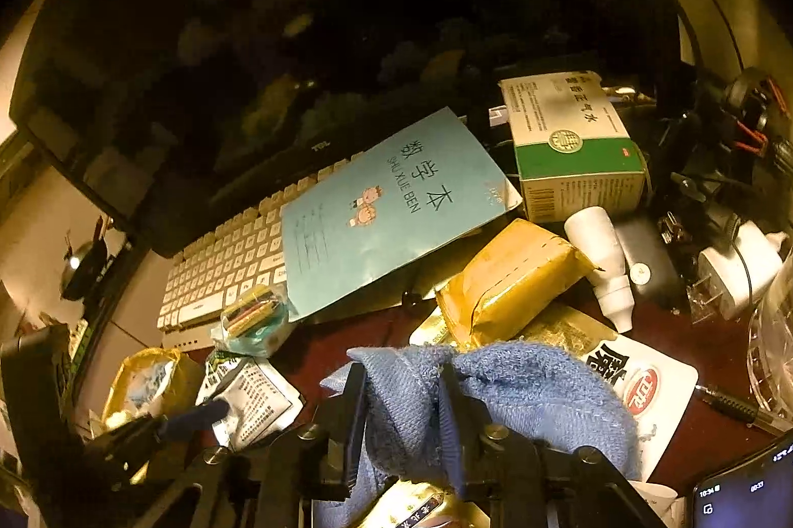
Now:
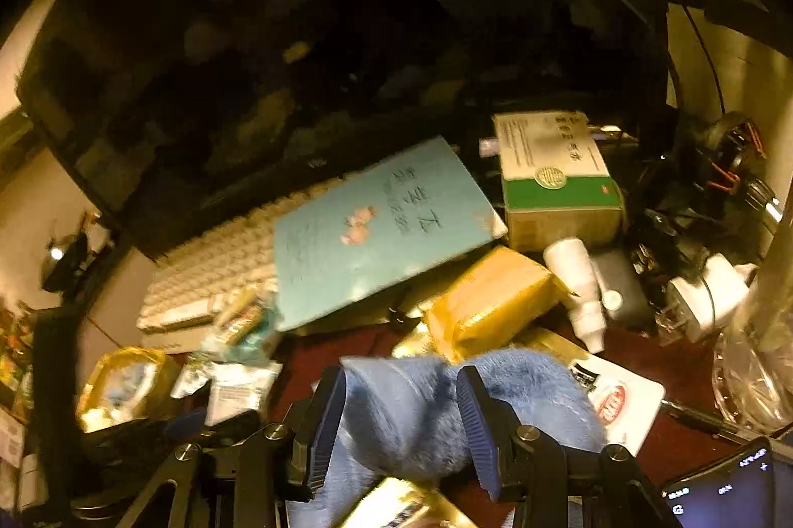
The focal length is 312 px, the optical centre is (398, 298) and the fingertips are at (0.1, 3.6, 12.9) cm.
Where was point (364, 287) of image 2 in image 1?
[373, 270]
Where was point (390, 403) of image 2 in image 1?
[396, 398]
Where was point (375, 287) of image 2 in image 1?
[385, 270]
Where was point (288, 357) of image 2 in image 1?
[303, 347]
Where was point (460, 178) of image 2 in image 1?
[471, 149]
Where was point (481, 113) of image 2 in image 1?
[489, 84]
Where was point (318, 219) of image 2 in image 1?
[325, 203]
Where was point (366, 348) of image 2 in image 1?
[381, 334]
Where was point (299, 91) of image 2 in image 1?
[300, 76]
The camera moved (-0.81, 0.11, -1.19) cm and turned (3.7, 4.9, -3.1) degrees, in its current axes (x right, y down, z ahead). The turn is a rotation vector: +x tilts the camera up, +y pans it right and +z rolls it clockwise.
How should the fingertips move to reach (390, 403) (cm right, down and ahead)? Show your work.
In image 1: (396, 398)
Lens distortion: small
Without the rotation = (396, 398) rotated by (-3.7, -4.9, 3.1) degrees = (363, 420)
Parallax in x = 363 − 390 = -27 px
Pixels from centre = 363 − 398 = -35 px
Depth = (focal length × move right − pixels from centre × move ahead) / parallax = (312 × (-0.81) − (-35) × (-1.19)) / (-27) = (-252.72 − 41.65) / (-27) = -294.37 / (-27) = 10.9 cm
Right of the camera = (x − centre x) × depth / focal length = (390 − 398) × 10.9 / 312 = -0.3 cm
Down from the camera = (y − centre y) × depth / focal length = (403 − 298) × 10.9 / 312 = 3.7 cm
Offset = (right, down, depth) − fingertips = (-0.3, 3.7, 10.9) − (0.1, 3.6, 12.9) = (-0.4, 0.1, -2.0) cm
Between the fingers? yes
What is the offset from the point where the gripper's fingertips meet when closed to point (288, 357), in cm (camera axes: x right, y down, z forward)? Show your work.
In image 1: (303, 347)
Lens distortion: too large to triangulate
Depth by eye ≈ 22.4 cm
Right of the camera ≈ -8.3 cm
Down from the camera ≈ 4.5 cm
Offset = (right, down, depth) − fingertips = (-8.3, 4.5, 22.4) − (0.1, 3.6, 12.9) = (-8.4, 0.9, 9.5) cm
Between the fingers? no
